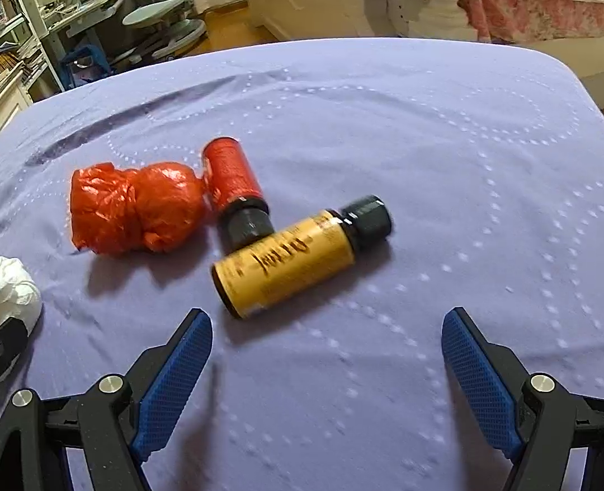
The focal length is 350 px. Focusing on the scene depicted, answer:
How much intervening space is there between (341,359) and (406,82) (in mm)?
186

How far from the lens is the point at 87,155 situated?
241 millimetres

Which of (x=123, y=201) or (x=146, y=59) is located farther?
(x=146, y=59)

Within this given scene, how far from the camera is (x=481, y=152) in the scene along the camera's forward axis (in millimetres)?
160

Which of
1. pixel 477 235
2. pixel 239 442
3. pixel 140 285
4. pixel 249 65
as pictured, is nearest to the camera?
pixel 239 442

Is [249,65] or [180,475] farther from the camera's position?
[249,65]

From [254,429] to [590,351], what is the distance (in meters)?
0.129

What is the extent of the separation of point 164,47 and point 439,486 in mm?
2480

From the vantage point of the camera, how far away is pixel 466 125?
0.569ft

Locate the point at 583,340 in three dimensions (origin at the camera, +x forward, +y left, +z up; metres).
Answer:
(0.096, -0.106, -0.039)

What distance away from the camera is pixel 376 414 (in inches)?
4.12

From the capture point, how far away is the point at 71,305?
0.515ft

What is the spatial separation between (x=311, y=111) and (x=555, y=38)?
87.9cm

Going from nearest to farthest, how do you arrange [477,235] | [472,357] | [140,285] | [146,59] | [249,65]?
[472,357] → [477,235] → [140,285] → [249,65] → [146,59]

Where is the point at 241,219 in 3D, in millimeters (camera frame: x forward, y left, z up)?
(142, 25, 11)

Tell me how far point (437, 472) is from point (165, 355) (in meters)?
0.092

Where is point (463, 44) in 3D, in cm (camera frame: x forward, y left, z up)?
(23.4, -13.6, 17.1)

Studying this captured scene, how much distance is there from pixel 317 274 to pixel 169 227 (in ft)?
0.227

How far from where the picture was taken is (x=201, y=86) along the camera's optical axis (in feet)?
0.845

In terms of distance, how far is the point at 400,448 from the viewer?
96 millimetres

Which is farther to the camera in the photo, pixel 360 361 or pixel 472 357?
pixel 360 361

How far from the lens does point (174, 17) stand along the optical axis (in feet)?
6.374

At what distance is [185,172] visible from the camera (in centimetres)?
15.1
